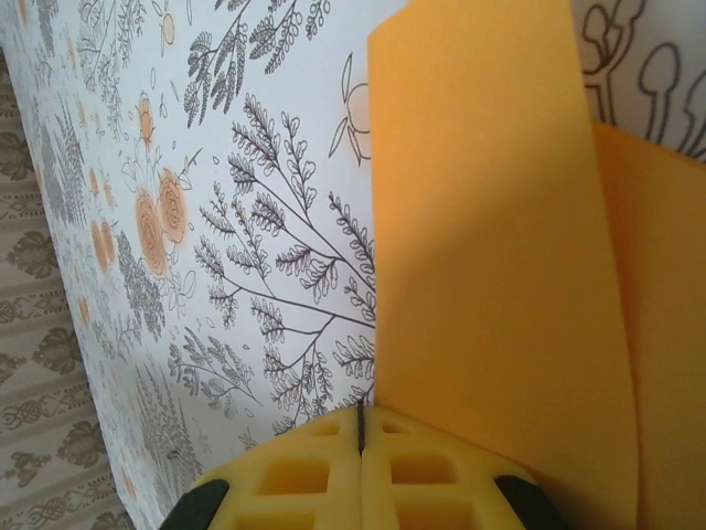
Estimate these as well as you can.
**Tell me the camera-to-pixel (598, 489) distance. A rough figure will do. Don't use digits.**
Six centimetres

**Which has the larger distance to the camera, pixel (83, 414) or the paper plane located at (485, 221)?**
Pixel (83, 414)

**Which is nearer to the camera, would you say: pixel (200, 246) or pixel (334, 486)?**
Pixel (334, 486)

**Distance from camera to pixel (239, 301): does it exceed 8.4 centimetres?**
Yes

